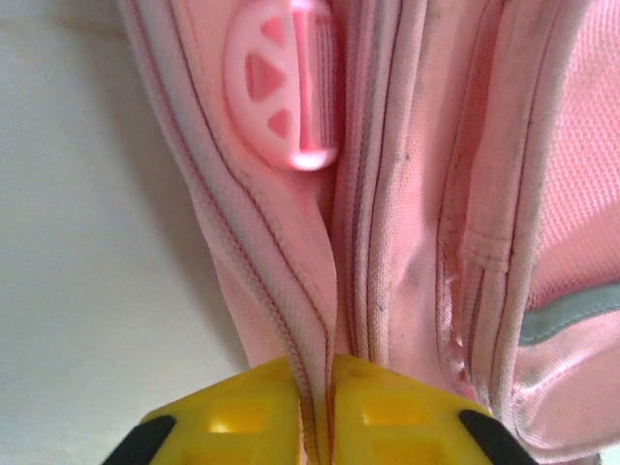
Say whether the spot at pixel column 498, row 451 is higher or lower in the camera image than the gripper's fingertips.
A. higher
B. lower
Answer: B.
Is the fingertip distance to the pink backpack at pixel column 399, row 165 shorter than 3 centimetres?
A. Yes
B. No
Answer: B.
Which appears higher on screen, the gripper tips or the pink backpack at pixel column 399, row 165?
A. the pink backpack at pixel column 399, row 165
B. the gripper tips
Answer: A.
